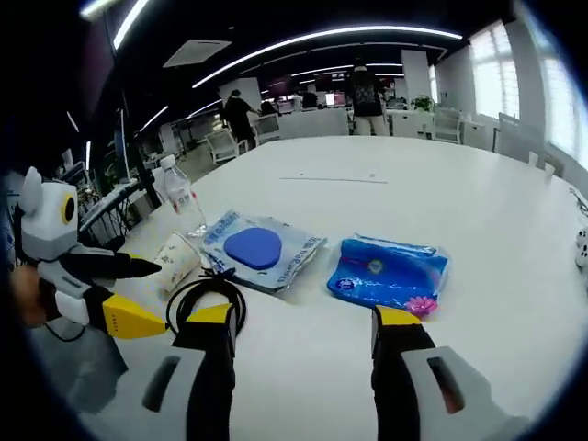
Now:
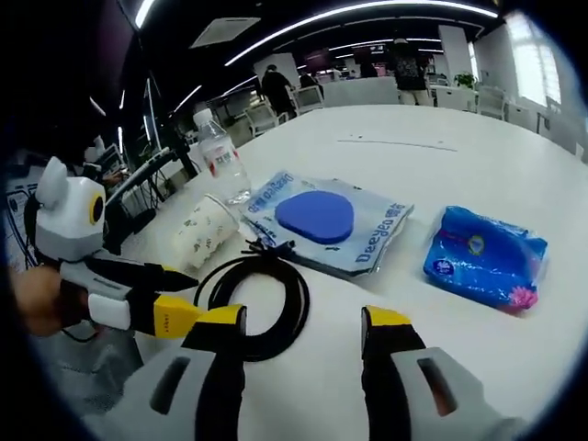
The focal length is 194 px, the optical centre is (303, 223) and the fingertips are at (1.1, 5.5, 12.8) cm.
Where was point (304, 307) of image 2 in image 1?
[241, 314]
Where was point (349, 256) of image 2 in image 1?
[273, 278]
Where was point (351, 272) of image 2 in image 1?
[273, 289]
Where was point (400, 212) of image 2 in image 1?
[313, 244]
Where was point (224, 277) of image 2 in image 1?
[186, 296]
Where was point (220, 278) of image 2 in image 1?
[183, 296]
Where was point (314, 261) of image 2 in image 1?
[249, 282]
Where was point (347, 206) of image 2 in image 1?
[277, 240]
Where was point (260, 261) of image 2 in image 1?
[212, 282]
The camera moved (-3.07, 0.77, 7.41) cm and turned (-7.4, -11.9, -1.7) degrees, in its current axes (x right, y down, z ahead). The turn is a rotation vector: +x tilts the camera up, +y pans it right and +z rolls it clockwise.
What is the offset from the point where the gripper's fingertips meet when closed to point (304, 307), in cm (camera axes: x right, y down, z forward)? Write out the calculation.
Same point in image 1: (241, 314)
Lens distortion: too large to triangulate
Estimated depth ~ 15.0 cm
Right of the camera ~ 0.1 cm
Down from the camera ~ 7.0 cm
Offset = (right, down, depth) - fingertips = (0.1, 7.0, 15.0) - (1.1, 5.5, 12.8) = (-1.0, 1.5, 2.2) cm
Between the fingers? no
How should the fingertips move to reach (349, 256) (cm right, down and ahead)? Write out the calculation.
Same point in image 1: (273, 278)
Lens distortion: too large to triangulate
Estimated depth ~ 17.2 cm
Right of the camera ~ 4.3 cm
Down from the camera ~ 3.1 cm
Offset = (right, down, depth) - fingertips = (4.3, 3.1, 17.2) - (1.1, 5.5, 12.8) = (3.2, -2.4, 4.4) cm
Between the fingers? no
